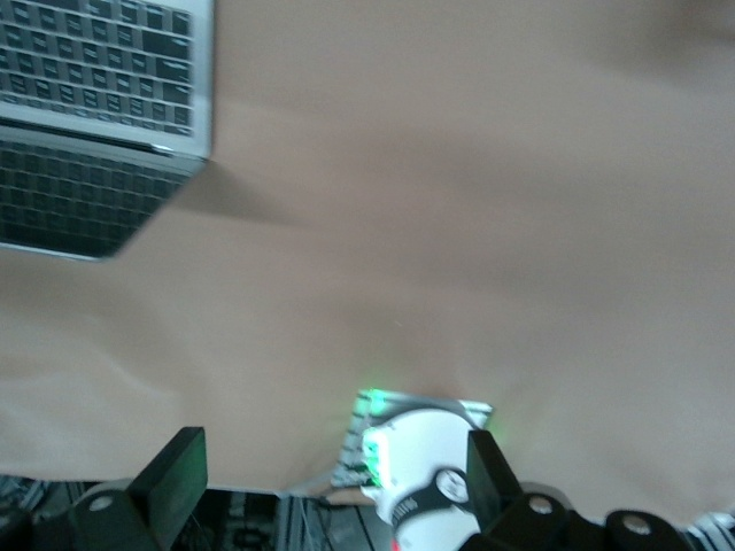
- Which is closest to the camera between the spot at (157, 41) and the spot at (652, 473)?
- The spot at (157, 41)
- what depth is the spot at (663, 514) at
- 82.8 cm
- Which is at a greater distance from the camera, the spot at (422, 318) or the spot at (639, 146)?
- The spot at (422, 318)
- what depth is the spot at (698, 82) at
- 40.6 cm
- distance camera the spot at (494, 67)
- 39.1 cm
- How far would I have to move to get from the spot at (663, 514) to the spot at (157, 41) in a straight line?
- 107.3 cm
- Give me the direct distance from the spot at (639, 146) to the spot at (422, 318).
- 29.2 cm
